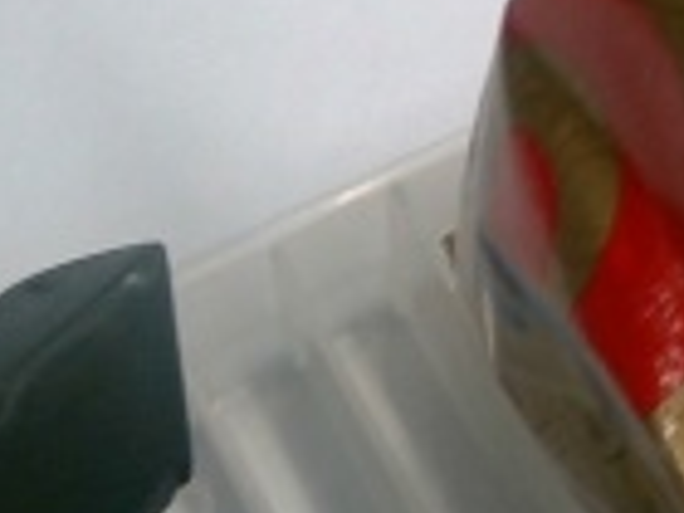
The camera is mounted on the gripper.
The depth of the spot at (324,324) is 24.2 centimetres.
The distance of the spot at (403,354) from the spot at (285,383) is about 2.7 centimetres.
The spot at (403,354) has a depth from the camera of 24.8 centimetres.
In camera coordinates, the spot at (466,471) has a depth of 23.9 centimetres.
The distance between the lens and the spot at (569,510) is 23.3 centimetres.
